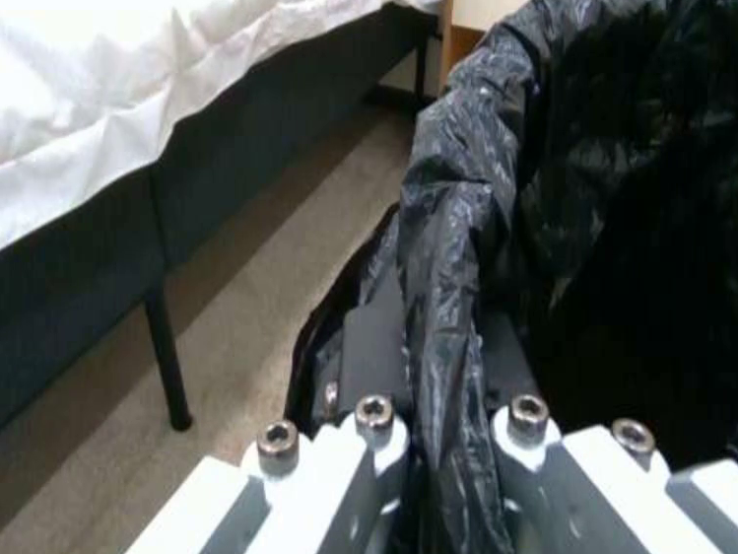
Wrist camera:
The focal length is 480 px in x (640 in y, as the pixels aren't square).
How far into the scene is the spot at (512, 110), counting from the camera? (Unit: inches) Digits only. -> 5.3
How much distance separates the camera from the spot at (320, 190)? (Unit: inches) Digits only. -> 43.4
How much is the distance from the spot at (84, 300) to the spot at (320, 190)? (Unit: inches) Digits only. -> 27.3
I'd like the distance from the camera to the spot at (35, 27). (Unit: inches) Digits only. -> 11.9
